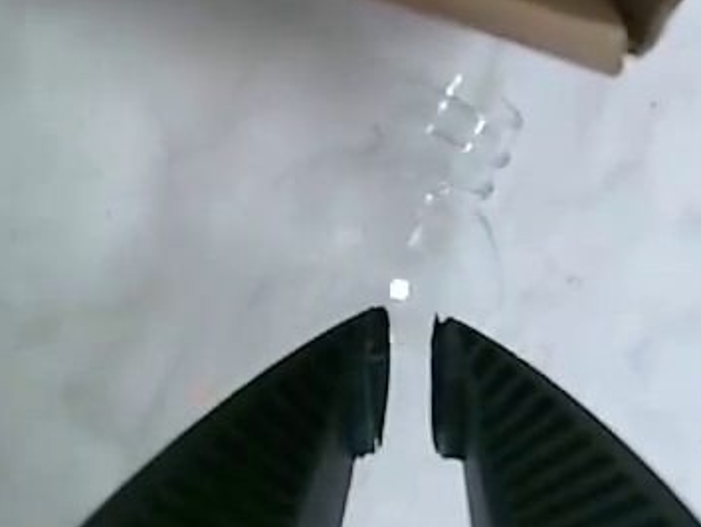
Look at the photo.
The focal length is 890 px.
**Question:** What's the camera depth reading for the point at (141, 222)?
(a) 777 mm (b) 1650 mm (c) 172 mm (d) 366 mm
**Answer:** c

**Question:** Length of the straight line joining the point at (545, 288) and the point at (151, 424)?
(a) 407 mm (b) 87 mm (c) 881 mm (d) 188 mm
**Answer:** b

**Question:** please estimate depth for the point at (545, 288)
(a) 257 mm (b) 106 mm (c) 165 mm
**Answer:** c

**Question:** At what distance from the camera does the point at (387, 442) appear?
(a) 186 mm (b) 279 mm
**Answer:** a

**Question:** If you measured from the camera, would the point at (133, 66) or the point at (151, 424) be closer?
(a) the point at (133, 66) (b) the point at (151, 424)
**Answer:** a

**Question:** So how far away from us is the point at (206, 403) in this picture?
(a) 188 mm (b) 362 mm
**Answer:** a

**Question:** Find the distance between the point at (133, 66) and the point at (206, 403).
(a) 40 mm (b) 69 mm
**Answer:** b

